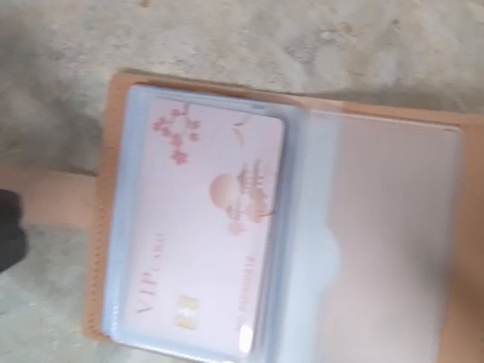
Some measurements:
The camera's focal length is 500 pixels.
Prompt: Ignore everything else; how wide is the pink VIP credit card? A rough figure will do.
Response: 5 cm

